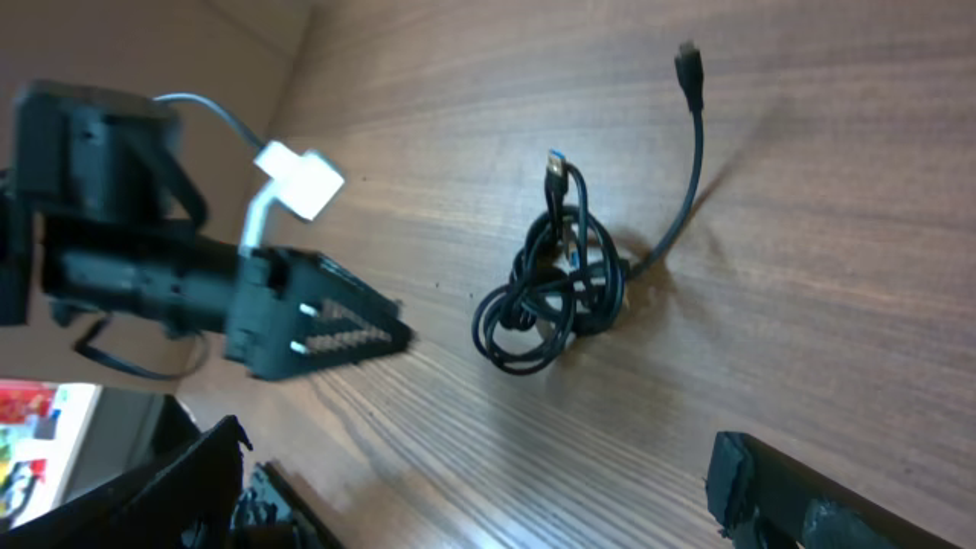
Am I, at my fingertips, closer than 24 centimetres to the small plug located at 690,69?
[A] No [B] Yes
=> A
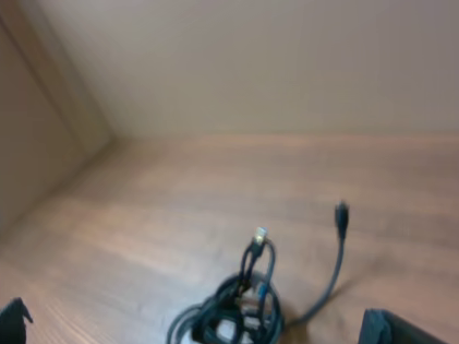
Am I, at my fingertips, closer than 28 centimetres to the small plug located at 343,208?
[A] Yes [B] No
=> B
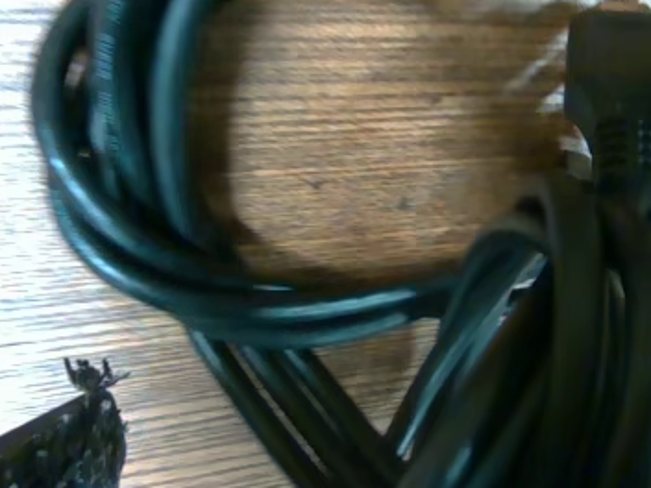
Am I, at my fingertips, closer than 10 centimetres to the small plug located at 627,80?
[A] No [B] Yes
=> B
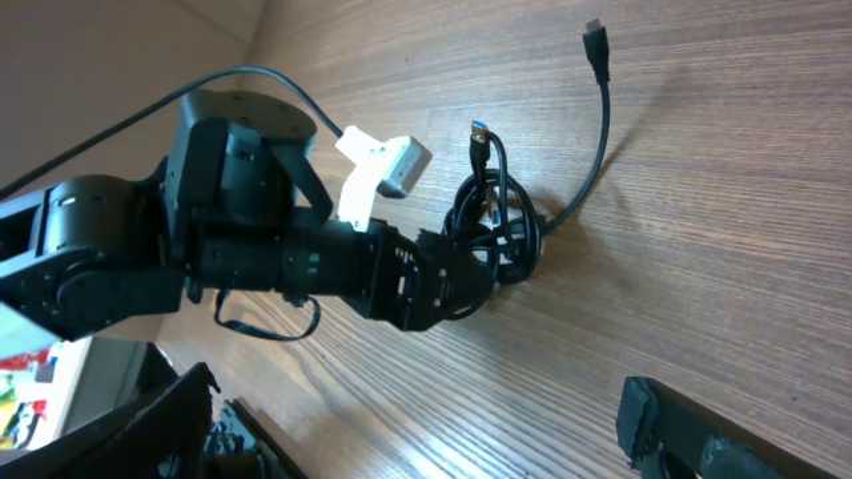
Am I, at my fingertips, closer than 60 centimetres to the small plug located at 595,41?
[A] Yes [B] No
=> A
